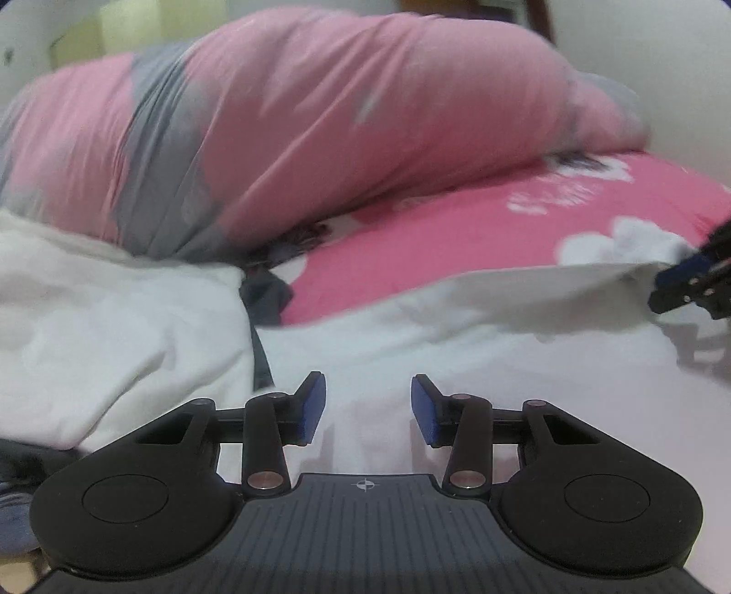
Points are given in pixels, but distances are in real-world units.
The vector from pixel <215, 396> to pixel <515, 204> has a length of 37.6 centimetres.
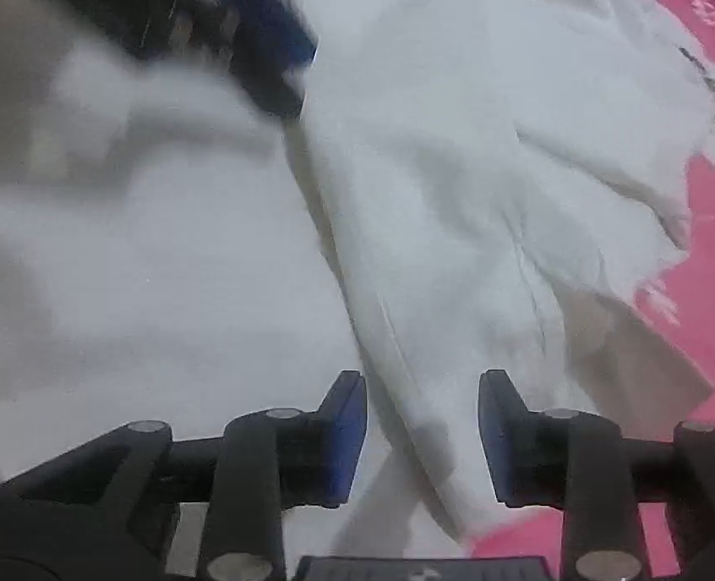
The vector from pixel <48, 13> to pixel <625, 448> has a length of 26.0 centimetres.
